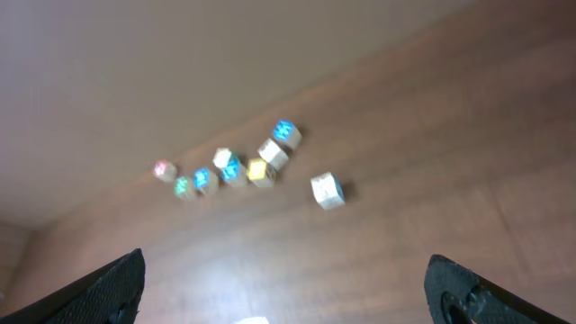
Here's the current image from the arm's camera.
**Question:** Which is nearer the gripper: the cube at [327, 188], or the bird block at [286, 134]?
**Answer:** the cube

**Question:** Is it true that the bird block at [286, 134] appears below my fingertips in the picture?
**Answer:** no

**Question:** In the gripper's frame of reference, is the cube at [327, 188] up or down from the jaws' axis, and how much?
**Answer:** down 0.122 m

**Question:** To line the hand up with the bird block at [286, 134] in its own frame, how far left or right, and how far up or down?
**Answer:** left 0.001 m and down 0.087 m

